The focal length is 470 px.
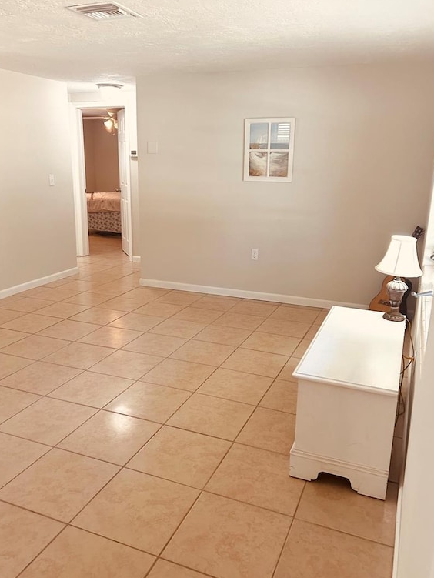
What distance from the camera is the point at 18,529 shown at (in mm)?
1876

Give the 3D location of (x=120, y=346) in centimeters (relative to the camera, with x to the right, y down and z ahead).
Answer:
(-76, 45, 370)

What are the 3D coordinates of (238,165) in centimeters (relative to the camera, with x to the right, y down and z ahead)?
(22, -124, 479)

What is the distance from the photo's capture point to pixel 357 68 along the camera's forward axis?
13.7 ft

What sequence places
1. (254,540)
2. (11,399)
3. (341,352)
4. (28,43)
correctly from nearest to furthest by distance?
(254,540), (341,352), (11,399), (28,43)

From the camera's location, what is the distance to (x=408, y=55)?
3.77 metres

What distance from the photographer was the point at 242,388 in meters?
3.05

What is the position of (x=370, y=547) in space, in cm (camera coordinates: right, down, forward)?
(59, 99, 182)

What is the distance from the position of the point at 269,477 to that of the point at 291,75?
11.9 ft

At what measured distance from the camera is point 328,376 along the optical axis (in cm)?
205

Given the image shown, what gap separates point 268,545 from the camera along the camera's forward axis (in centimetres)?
182

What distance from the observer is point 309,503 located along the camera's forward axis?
205 centimetres

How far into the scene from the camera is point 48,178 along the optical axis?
209 inches

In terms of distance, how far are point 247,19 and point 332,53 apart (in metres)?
1.18

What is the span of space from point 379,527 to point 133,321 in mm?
2838

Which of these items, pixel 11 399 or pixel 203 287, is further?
pixel 203 287

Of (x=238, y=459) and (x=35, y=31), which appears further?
(x=35, y=31)

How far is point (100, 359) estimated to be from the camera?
346 cm

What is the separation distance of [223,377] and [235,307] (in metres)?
1.63

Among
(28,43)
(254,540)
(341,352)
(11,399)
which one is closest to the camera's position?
(254,540)

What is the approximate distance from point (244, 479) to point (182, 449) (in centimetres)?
37

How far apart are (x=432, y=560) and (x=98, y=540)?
1366mm

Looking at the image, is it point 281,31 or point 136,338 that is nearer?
point 281,31
